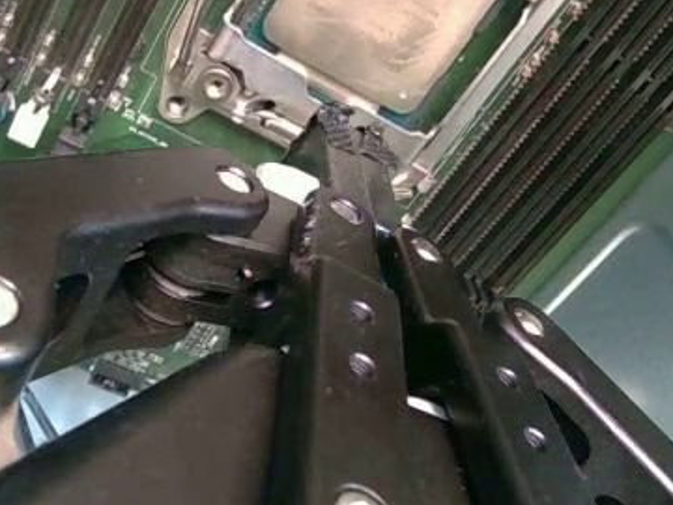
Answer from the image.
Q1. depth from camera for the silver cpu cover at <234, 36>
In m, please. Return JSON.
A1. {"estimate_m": 0.166}

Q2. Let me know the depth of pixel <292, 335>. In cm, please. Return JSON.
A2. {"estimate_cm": 8.9}

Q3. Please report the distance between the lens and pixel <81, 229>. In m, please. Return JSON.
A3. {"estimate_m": 0.084}

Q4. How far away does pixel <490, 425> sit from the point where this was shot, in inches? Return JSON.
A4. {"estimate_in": 3.4}

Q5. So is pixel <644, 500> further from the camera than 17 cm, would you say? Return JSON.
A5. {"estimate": false}

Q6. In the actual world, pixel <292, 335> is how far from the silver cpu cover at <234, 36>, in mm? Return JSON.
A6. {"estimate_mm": 99}

